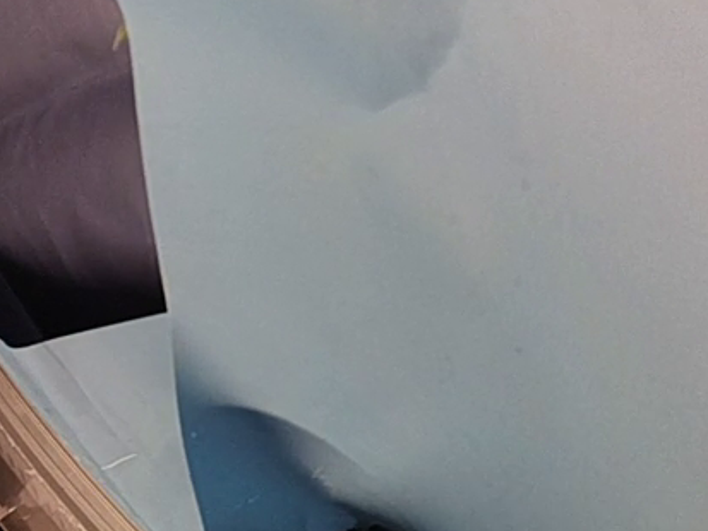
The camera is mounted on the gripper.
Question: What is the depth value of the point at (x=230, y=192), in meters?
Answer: 0.071

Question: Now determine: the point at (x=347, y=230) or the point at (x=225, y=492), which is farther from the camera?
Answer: point at (x=225, y=492)

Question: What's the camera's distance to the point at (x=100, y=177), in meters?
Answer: 0.095

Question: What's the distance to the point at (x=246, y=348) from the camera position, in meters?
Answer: 0.084

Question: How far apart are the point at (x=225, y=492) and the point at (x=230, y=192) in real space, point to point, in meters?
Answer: 0.056

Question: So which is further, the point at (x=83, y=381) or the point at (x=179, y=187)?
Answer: point at (x=83, y=381)

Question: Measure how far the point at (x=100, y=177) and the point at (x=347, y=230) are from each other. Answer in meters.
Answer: 0.055

